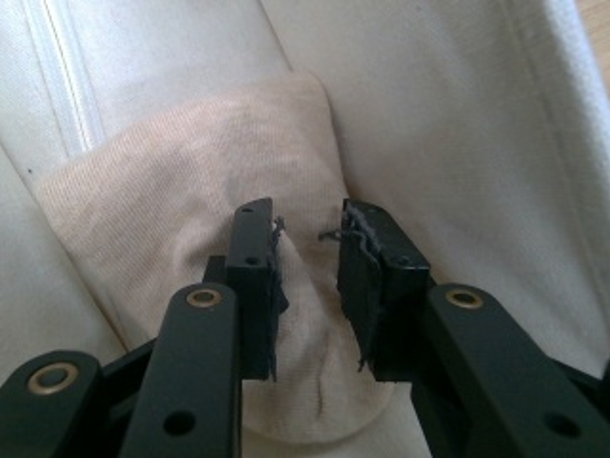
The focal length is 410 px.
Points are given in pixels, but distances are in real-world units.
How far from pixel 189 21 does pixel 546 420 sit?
0.138 metres

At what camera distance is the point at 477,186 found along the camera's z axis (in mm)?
75

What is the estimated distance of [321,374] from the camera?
91mm

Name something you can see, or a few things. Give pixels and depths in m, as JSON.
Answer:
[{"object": "white bin", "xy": [456, 115], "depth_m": 0.084}, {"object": "beige sock", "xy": [197, 229], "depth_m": 0.090}]

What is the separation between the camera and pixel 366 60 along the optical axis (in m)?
0.102

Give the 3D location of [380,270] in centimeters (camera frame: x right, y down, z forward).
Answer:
(1.4, 0.8, 8.2)

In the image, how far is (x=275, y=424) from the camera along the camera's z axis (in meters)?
0.089

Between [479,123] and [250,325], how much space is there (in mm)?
58

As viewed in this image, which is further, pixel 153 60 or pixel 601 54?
pixel 601 54

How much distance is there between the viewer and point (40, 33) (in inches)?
4.57

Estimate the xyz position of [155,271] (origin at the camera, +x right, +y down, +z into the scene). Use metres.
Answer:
(-0.034, 0.010, 0.091)

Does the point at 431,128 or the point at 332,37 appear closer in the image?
the point at 431,128

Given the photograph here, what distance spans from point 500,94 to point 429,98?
18 millimetres

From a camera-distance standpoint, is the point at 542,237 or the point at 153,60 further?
the point at 153,60

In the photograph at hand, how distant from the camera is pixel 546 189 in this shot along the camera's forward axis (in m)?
0.075

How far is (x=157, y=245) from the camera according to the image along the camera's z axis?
9.1cm

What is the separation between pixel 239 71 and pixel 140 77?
0.032 m

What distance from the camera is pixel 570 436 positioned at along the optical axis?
0.172 feet
